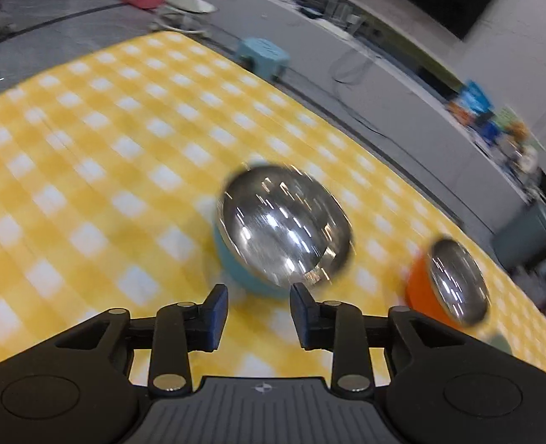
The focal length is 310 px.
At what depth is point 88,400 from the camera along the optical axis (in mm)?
47

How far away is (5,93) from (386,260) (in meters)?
0.553

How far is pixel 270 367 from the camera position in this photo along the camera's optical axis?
245mm

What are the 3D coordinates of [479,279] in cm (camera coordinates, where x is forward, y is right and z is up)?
(34.2, 27.2, -7.7)

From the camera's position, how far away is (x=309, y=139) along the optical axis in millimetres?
464

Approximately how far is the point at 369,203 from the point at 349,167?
0.224 ft

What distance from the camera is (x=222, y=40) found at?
4.760ft

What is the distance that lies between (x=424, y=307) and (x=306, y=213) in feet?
0.569

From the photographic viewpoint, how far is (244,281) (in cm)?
23.2

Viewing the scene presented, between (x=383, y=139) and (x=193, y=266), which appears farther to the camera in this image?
(x=383, y=139)

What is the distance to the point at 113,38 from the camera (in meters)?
1.118

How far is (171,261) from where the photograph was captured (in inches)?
10.33

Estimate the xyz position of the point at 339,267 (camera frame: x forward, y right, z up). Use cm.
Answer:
(26.6, 5.8, -4.0)

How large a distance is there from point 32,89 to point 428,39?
5.725 feet

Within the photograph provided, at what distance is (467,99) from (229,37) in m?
1.363

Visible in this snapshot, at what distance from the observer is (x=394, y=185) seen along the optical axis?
0.497 meters

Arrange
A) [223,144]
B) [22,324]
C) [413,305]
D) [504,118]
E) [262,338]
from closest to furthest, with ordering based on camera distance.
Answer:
[22,324], [262,338], [413,305], [223,144], [504,118]

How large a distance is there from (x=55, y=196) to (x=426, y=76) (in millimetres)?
1802

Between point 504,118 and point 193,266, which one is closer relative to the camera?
point 193,266

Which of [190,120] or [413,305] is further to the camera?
[190,120]

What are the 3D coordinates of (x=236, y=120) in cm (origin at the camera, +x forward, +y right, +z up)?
(41.7, -5.0, 14.1)

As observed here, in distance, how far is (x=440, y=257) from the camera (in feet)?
1.137

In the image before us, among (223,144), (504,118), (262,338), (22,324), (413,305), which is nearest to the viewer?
(22,324)
